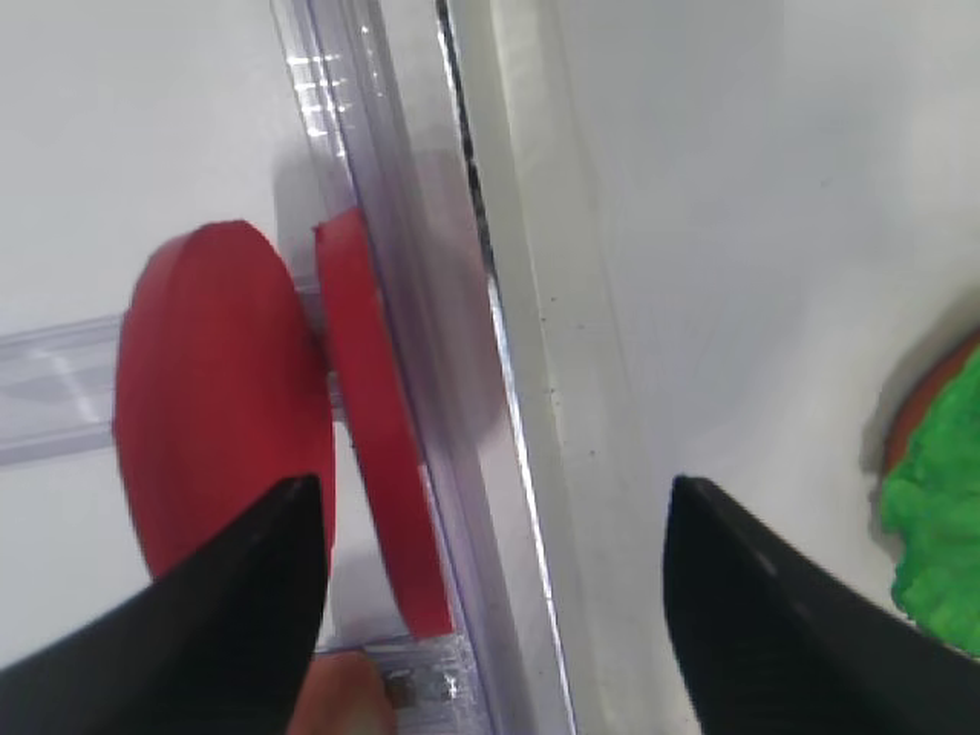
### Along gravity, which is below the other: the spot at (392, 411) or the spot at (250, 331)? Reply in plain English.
The one that's lower is the spot at (250, 331).

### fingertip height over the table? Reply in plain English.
The fingertips are 7.3 cm off the table.

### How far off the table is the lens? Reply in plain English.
The lens's height over the table is 17.3 cm.

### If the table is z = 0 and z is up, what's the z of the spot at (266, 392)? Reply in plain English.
The spot at (266, 392) is 4.5 cm above the table.

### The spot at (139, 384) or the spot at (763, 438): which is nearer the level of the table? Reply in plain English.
Of the spot at (139, 384) and the spot at (763, 438), the spot at (763, 438) is lower.

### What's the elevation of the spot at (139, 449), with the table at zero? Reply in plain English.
The spot at (139, 449) is 8.1 cm above the table.

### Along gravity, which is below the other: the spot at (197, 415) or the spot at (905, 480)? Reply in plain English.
The one that's lower is the spot at (905, 480).

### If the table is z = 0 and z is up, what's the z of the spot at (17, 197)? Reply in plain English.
Relative to the table, the height of the spot at (17, 197) is 0.0 cm.

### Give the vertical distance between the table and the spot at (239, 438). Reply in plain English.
Relative to the table, the height of the spot at (239, 438) is 6.1 cm.

